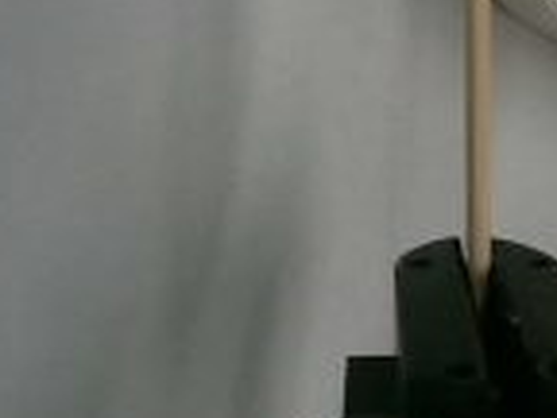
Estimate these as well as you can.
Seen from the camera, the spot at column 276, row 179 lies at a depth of 4.9 inches.
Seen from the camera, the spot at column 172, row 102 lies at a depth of 4.6 inches.
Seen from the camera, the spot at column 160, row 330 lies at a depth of 4.6 inches.
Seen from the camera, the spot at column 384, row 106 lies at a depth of 5.3 inches.
